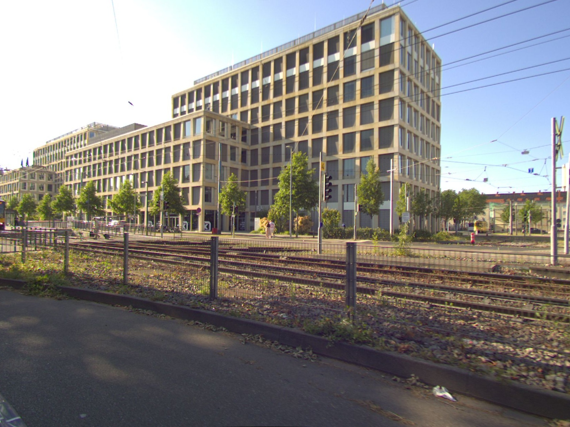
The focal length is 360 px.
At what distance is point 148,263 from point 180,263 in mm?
1127

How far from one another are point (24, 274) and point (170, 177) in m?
45.0

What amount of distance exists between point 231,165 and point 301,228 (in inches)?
881

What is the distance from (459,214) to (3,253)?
2270 inches

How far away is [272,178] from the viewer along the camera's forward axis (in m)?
61.5

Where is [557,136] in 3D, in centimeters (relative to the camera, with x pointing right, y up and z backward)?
(823, 226, -1121)

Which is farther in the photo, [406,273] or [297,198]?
[297,198]

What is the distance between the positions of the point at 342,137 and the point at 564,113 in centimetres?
4311

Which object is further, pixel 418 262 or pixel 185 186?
pixel 185 186

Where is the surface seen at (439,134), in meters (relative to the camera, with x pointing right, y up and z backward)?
(26.82, 13.46, -63.65)

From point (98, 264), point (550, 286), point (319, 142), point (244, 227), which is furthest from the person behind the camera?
point (244, 227)

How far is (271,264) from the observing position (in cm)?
1111

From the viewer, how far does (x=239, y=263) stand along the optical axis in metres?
12.1

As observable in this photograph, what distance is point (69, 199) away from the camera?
73.9 metres

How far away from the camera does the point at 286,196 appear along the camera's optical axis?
35.5m

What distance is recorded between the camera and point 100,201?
228 feet

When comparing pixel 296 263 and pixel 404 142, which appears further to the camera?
pixel 404 142

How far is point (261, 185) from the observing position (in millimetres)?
62596

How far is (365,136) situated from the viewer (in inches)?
2008

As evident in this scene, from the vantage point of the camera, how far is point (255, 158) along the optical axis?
211 feet

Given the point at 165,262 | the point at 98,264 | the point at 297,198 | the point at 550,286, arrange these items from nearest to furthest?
the point at 550,286, the point at 98,264, the point at 165,262, the point at 297,198

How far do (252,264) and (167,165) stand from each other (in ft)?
180

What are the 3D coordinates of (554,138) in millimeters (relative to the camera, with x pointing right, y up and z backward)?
(8144, 2207, -11238)
